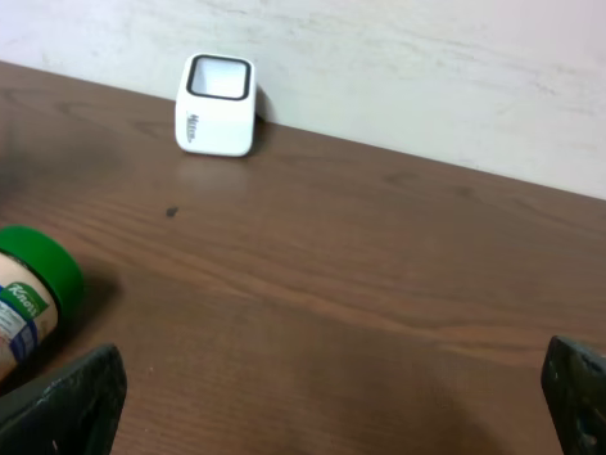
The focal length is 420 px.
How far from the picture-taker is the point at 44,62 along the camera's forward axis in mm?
649

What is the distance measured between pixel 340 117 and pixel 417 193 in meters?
0.166

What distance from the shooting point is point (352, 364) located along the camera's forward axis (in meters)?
0.279

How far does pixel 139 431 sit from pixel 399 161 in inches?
17.39

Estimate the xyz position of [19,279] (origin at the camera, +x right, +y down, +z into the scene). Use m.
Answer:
(-0.151, 0.028, 0.229)

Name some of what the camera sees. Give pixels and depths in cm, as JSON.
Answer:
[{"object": "scanner", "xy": [217, 104], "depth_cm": 47.3}]

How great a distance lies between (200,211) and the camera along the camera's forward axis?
15.91 inches

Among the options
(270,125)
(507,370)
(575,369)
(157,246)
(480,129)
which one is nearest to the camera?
(575,369)

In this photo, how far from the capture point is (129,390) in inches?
9.74

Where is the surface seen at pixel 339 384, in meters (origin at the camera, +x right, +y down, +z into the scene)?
(0.024, 0.101, 0.266)

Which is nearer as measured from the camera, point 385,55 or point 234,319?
point 234,319

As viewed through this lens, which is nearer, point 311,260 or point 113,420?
point 113,420

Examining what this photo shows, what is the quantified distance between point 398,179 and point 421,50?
6.35 inches

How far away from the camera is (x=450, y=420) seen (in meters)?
0.253

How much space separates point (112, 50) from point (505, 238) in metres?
0.584

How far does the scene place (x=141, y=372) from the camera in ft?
0.848

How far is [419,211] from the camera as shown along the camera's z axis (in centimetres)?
45.5

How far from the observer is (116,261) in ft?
1.097
